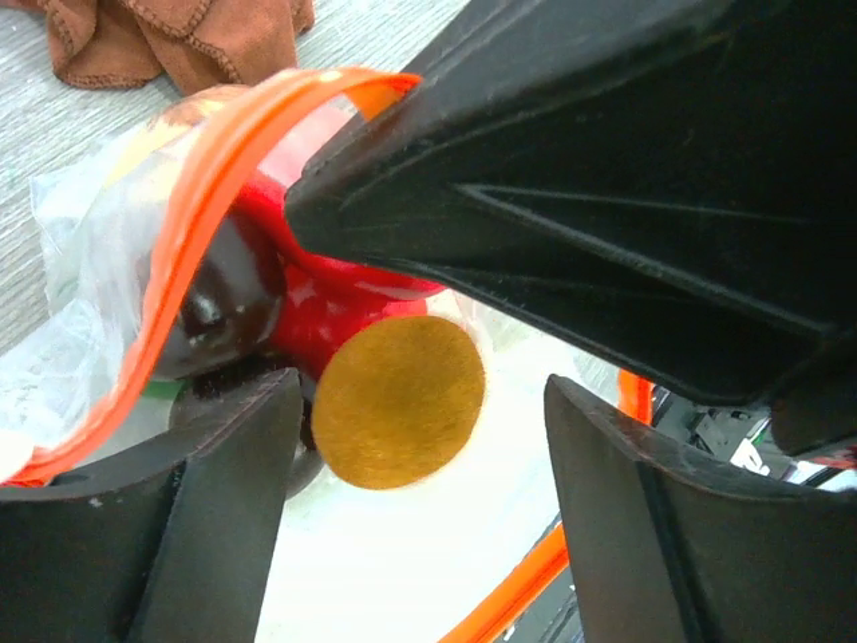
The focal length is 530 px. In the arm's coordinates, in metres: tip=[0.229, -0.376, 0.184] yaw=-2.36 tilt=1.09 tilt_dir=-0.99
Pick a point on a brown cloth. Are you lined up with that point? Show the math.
Brown cloth: pixel (105, 43)
Going straight down, the gripper lands at: (421, 383)
Gap right in the picture ~ -0.122 m
Gap up in the picture ~ 0.177 m
Picture right, in the arm's axes = (cos(yaw), sin(yaw)) = (cos(-2.36), sin(-2.36)) = (-0.710, -0.704)
Picture up, in the arm's axes = (-sin(yaw), cos(yaw)) = (0.704, -0.710)
Move = gap right * picture right + gap up * picture up = -0.122 * (-0.710, -0.704) + 0.177 * (0.704, -0.710) = (0.211, -0.040) m
Goal = tip + move = (0.229, -0.376) + (0.211, -0.040) = (0.440, -0.416) m
Length of the move = sqrt(0.211**2 + (-0.040)**2) = 0.215 m
Lined up (within 0.02 m)? 0.215 >= 0.02, so no
